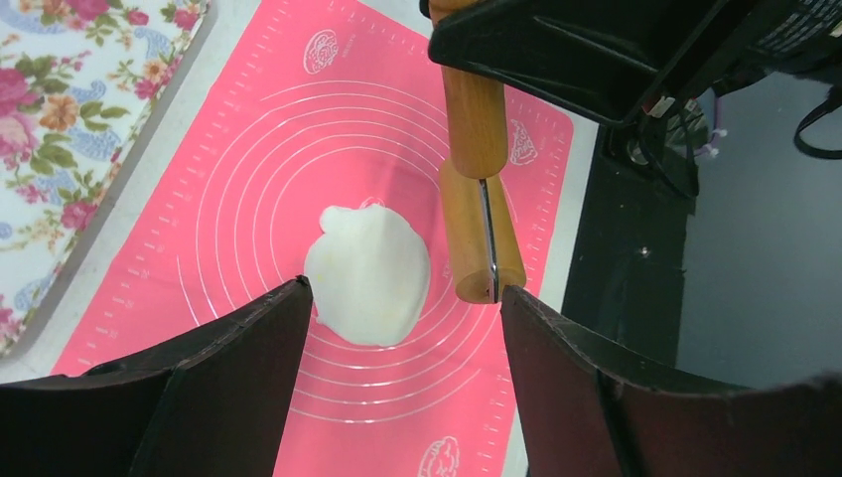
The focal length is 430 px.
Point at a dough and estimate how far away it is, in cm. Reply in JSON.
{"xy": [366, 262], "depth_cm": 32.0}
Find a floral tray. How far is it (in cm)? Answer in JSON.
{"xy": [91, 52], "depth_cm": 28.7}
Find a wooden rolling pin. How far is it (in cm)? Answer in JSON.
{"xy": [475, 96], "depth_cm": 18.0}
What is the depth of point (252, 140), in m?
0.314
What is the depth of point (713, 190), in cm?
47.3
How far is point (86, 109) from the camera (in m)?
0.279
